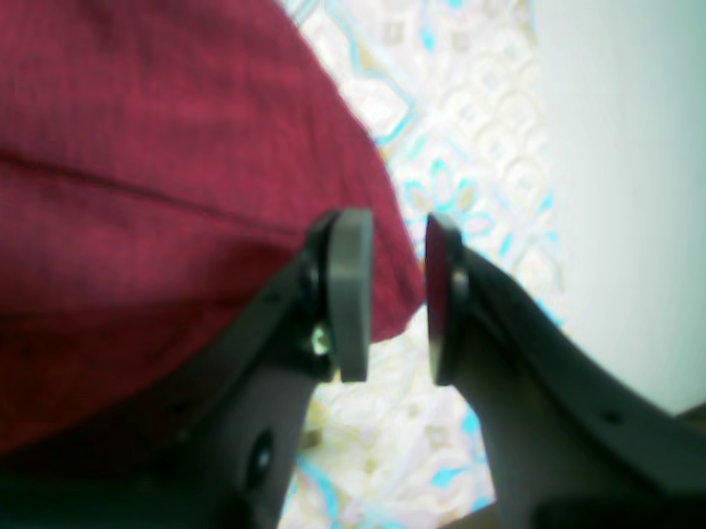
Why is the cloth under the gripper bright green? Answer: The cloth isn't green; it's dark red.
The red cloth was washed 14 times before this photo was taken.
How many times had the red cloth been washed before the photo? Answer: It had been washed 14 times.
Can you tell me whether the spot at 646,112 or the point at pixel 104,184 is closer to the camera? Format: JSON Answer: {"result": "point at pixel 104,184"}
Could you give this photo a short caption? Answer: Gripper over dark red cloth
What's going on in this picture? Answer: A dark two-fingered gripper is held over a dark red cloth lying on a pale surface with a colourful pattern.
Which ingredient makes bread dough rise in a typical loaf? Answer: Yeast
